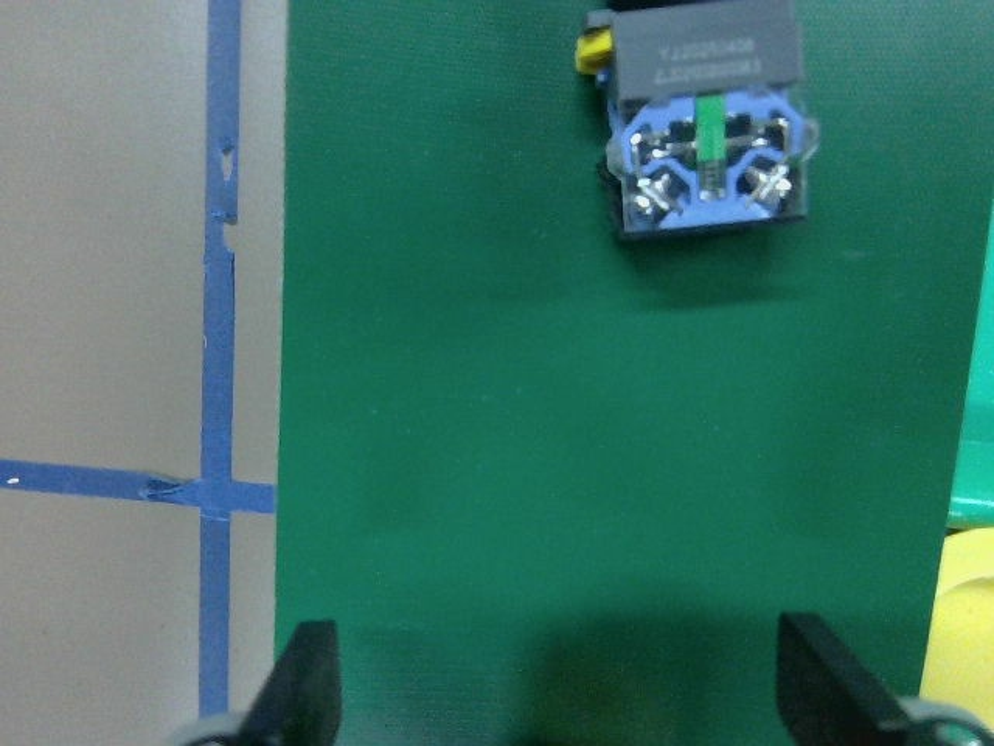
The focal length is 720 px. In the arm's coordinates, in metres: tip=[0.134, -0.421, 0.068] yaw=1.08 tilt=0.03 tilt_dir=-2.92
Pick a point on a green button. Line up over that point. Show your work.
Green button: pixel (705, 139)
Spot straight below the gripper: (552, 625)
Gap right in the picture: about 0.028 m
Gap up in the picture: about 0.101 m
Picture right, in the arm's axes = (cos(yaw), sin(yaw)) = (cos(1.08), sin(1.08)) = (0.471, 0.882)
Picture up, in the arm's axes = (-sin(yaw), cos(yaw)) = (-0.882, 0.471)
Move = gap right * picture right + gap up * picture up = 0.028 * (0.471, 0.882) + 0.101 * (-0.882, 0.471) = (-0.076, 0.072) m
Target = tip + move = (0.134, -0.421) + (-0.076, 0.072) = (0.058, -0.349) m
Length of the move = sqrt((-0.076)^2 + 0.072^2) = 0.105 m
Lined up to begin with (within 0.02 m)? 0.105 >= 0.02, so no
